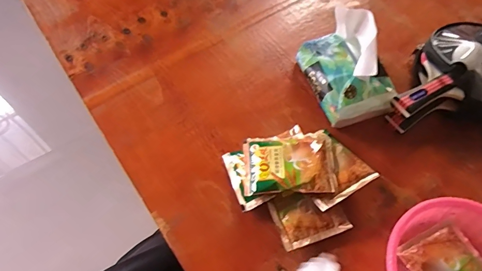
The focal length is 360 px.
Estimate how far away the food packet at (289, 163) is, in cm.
46.4
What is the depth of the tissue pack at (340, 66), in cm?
51.2
